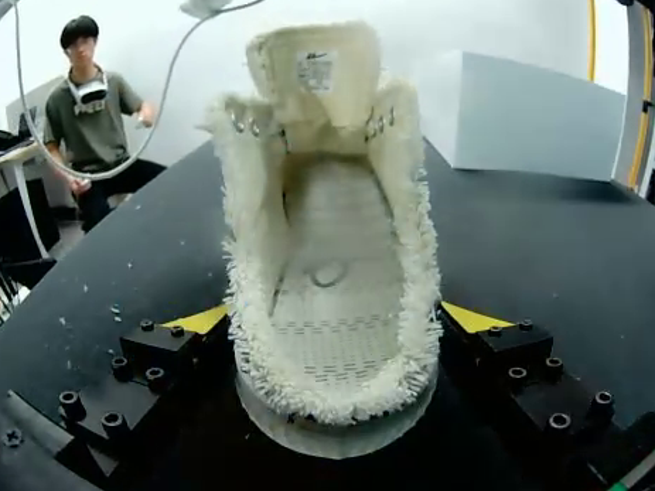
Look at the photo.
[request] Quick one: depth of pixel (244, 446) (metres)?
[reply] Roughly 0.087 metres.
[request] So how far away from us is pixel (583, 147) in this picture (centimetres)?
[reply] Roughly 28.2 centimetres.
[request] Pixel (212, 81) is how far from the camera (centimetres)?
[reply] Roughly 135.2 centimetres.
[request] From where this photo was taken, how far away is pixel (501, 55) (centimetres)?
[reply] Roughly 118.4 centimetres.
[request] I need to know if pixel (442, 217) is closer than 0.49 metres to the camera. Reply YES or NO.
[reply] YES.
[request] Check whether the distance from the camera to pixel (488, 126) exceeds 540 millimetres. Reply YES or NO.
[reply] NO.
